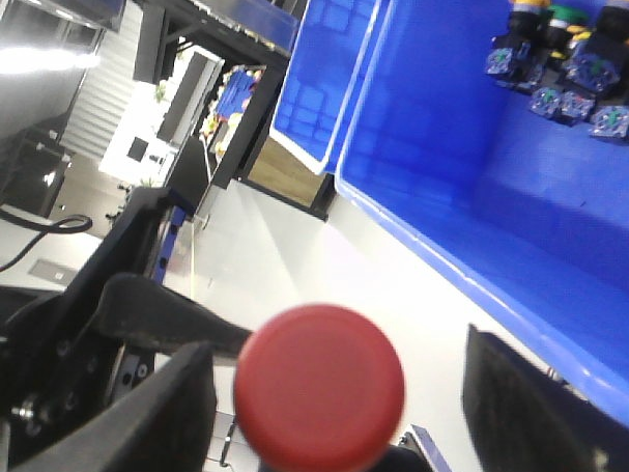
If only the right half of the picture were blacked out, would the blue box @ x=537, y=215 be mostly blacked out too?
Yes
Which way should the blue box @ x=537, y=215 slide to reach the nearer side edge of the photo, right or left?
Right
